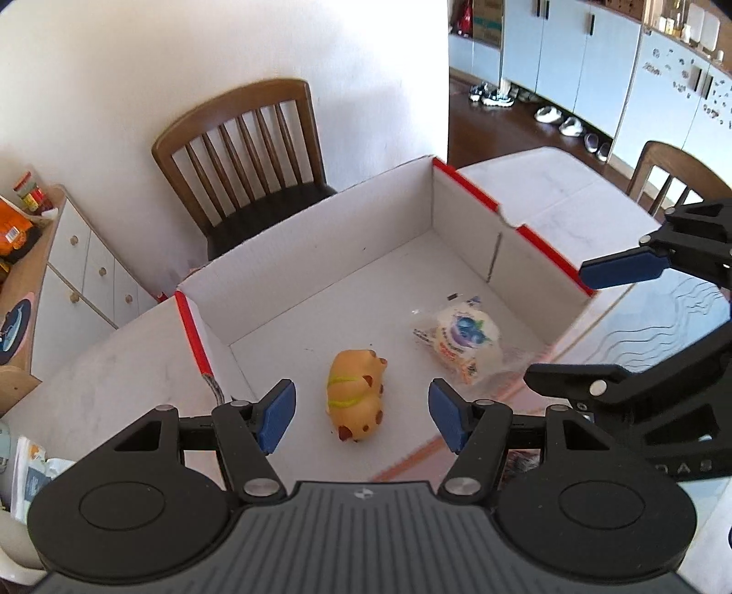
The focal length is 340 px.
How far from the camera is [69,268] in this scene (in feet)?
1.894

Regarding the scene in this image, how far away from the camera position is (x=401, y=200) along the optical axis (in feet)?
1.117

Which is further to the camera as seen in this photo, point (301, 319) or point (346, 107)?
point (346, 107)

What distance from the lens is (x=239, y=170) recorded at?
91.0 cm

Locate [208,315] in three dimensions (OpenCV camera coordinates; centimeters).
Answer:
(-14.5, 1.1, 30.0)

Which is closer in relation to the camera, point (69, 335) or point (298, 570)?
point (298, 570)

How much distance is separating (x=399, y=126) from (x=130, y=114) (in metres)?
0.883

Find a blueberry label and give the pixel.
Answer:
(467, 340)

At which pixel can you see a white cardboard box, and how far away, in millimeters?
(320, 256), 334 millimeters

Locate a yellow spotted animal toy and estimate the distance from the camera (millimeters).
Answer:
[357, 397], 262 millimeters

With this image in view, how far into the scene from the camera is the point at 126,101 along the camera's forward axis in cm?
59.5

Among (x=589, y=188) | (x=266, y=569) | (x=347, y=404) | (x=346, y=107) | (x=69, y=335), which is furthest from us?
(x=346, y=107)

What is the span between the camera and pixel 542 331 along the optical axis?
30.1 cm

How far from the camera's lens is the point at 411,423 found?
0.287 m

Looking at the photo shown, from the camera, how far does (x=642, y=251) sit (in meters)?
0.129

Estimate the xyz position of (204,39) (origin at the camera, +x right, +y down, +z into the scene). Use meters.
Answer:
(-0.393, -0.657, 0.591)

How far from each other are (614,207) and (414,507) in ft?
1.807

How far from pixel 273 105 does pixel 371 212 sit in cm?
69.1

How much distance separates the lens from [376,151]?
1.146m

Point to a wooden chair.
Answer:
[228, 109]

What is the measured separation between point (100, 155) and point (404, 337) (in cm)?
91.6
